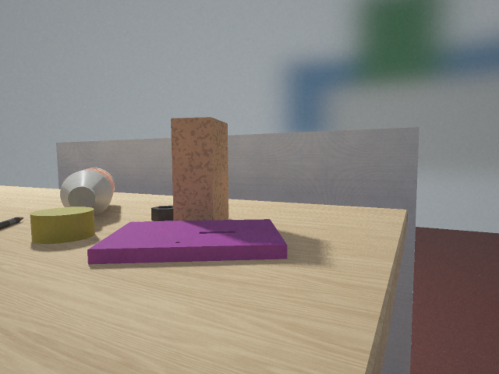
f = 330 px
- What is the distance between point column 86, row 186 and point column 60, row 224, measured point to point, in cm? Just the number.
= 10.4
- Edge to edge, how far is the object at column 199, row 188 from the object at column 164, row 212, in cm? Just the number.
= 1.4
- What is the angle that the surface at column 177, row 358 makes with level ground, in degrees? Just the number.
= 0
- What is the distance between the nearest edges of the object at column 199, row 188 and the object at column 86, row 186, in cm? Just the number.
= 10.6
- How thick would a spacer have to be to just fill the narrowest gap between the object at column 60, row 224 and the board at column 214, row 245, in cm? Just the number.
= 3.4
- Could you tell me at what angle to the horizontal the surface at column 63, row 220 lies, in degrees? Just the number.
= 90
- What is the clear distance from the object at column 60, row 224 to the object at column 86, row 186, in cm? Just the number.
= 3.1
